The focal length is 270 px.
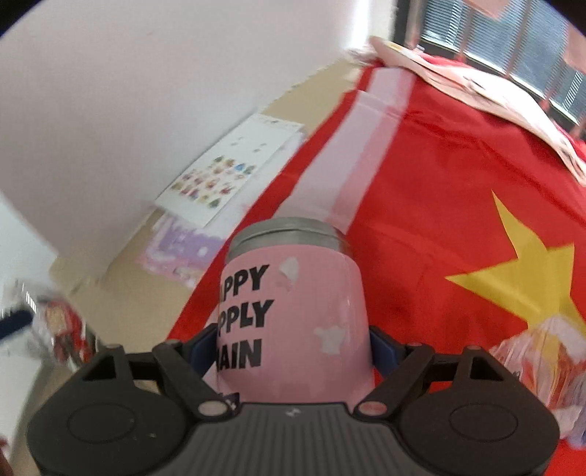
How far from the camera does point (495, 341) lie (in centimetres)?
18.3

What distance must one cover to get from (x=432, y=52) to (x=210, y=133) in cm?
65.5

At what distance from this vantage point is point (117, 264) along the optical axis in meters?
0.237

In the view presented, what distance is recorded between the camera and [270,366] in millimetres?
98

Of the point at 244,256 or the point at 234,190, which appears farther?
the point at 234,190

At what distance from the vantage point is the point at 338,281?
11.5cm

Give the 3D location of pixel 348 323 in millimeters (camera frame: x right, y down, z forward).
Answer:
(22, 23, 110)

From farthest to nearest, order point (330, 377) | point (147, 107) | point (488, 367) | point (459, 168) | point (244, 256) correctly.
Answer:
1. point (459, 168)
2. point (147, 107)
3. point (244, 256)
4. point (330, 377)
5. point (488, 367)

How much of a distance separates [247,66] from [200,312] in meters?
0.305

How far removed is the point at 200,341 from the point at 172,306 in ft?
0.391

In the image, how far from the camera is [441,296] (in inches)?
8.18

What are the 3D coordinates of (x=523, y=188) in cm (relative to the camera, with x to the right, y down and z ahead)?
(32.3, -11.0, 27.3)

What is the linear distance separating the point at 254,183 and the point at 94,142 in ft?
0.549

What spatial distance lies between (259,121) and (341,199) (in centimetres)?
17.9

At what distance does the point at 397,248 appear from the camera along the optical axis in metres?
0.231

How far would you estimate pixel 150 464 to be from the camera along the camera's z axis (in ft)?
0.116

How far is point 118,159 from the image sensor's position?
201 millimetres

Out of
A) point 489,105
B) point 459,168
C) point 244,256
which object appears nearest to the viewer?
point 244,256

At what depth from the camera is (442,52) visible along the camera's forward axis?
48.2 cm

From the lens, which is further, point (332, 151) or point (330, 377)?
point (332, 151)

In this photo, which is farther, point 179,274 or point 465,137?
point 465,137

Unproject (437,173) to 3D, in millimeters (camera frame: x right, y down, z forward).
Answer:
(169, -110, 279)

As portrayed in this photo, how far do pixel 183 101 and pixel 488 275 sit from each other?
0.352 m
